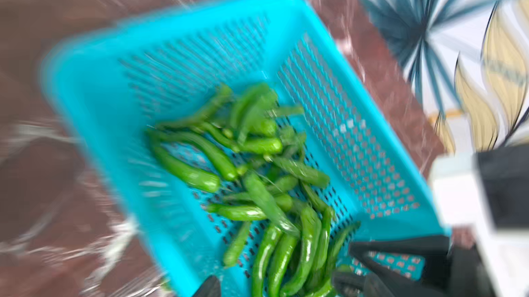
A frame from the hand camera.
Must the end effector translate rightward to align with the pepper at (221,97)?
Nope

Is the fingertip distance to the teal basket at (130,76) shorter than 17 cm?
Nope

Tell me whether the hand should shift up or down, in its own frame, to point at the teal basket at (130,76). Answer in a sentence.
To aim directly at the teal basket at (130,76), the end effector must shift, in its own frame, up.

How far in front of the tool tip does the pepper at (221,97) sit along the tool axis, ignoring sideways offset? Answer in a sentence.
The forward offset of the pepper at (221,97) from the gripper's fingertips along the gripper's axis is 9.4 in.

